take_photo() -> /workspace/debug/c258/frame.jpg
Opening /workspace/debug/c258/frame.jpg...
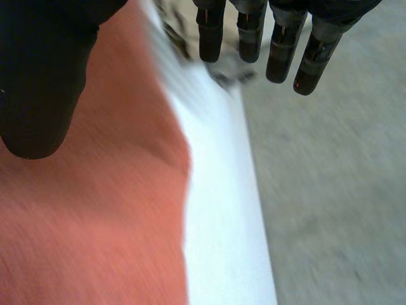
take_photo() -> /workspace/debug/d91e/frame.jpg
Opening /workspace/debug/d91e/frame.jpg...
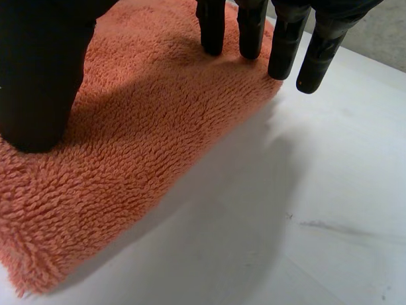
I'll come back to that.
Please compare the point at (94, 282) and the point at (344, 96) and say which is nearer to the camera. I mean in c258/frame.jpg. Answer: the point at (94, 282)
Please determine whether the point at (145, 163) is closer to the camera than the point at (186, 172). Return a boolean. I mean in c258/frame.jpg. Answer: true
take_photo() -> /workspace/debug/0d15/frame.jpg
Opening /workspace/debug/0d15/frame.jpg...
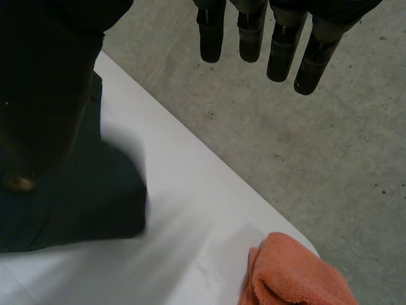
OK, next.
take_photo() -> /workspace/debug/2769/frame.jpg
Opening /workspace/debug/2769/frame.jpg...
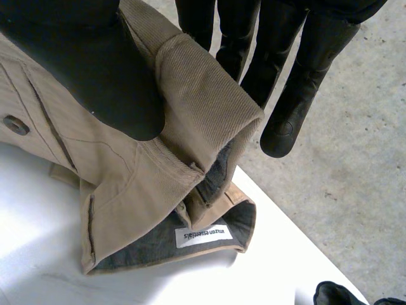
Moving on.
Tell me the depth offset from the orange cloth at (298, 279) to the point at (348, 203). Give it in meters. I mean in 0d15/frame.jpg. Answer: about 0.313m
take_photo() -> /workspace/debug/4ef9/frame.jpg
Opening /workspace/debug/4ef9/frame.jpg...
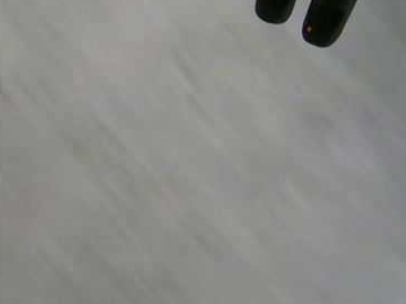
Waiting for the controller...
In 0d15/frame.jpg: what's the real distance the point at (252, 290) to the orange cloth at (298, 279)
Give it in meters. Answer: about 0.062m
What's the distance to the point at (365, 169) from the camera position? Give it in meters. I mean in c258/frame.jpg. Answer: about 0.558m
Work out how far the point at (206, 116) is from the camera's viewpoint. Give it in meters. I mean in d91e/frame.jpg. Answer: about 0.141m
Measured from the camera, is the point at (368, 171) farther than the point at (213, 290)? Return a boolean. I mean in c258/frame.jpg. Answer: true
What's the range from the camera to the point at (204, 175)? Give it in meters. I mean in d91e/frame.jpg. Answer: about 0.144m
